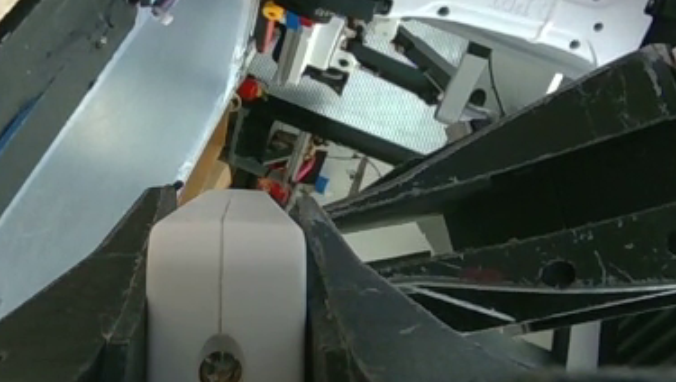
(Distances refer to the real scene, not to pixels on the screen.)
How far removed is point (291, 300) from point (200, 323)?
1.1cm

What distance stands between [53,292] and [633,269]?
0.176m

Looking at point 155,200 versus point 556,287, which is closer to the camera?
point 155,200

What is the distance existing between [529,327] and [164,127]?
1.830ft

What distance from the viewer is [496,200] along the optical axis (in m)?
0.251

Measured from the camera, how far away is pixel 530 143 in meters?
0.241

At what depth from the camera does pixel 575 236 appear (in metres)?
0.233

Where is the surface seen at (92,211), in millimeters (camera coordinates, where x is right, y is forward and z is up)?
(-205, 633, -18)

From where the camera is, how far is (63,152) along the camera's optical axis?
1.621ft

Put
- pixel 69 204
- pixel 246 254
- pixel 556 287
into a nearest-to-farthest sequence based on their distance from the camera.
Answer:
pixel 246 254 → pixel 556 287 → pixel 69 204

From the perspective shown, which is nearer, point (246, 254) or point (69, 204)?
point (246, 254)

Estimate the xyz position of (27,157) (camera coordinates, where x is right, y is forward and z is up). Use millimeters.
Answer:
(-179, 432, 19)

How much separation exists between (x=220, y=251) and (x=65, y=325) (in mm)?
20

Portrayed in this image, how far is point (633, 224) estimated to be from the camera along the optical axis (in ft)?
0.744

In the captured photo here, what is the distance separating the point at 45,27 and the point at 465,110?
2.613ft

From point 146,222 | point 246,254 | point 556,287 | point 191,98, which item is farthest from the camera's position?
point 191,98

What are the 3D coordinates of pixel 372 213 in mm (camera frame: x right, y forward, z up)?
(10, 248, -7)

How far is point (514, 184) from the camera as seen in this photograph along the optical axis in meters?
0.248

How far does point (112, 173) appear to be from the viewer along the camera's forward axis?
0.649m

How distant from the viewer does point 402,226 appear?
0.253 metres

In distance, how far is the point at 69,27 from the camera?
16.66 inches

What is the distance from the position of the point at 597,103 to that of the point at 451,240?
0.060 meters

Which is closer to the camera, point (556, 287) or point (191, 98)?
point (556, 287)
